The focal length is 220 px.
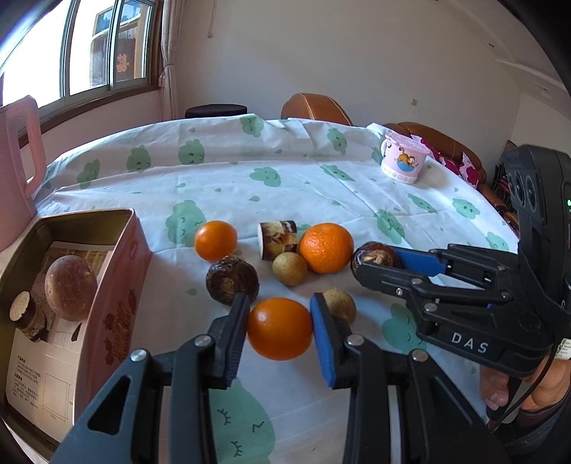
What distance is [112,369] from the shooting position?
8.4 cm

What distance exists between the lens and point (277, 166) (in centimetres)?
34.1

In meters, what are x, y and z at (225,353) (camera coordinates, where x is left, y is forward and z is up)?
(0.020, 0.071, -0.040)

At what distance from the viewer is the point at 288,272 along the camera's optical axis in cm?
16.1

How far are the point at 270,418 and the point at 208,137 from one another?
37.7 centimetres

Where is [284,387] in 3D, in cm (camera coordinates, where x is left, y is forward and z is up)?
(-0.3, 11.2, -8.6)

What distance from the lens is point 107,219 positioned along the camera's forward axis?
14.8cm

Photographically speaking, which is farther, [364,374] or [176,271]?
[176,271]

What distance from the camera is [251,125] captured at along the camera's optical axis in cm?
35.6

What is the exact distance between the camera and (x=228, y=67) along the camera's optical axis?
1700 mm

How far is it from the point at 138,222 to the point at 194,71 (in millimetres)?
2505

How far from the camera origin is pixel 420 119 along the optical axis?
207.3 centimetres

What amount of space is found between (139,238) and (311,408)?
0.174m

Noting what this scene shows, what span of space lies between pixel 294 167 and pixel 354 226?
0.528ft

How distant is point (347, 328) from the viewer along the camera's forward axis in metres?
0.087

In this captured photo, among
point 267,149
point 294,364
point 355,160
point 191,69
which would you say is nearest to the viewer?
point 294,364

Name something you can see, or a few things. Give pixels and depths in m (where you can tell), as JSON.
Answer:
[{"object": "open pink tin", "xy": [107, 286], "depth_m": 0.099}, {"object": "round desk", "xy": [293, 186], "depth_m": 0.296}, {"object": "round brown fruit", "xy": [71, 287]}]
